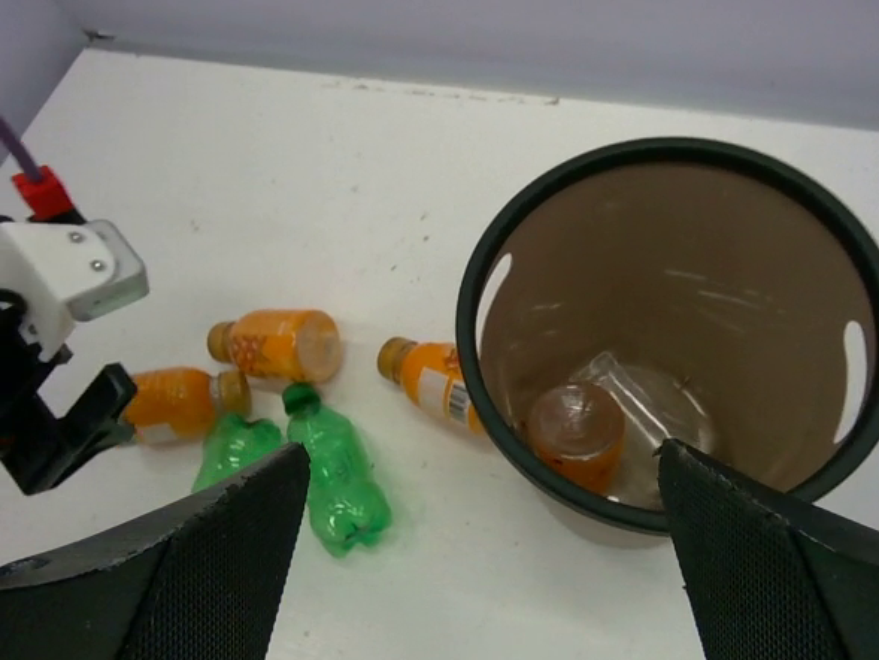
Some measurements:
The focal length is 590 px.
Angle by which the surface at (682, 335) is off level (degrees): 84
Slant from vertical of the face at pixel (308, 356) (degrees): 9
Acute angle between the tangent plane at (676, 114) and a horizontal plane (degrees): 0
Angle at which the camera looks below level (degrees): 61
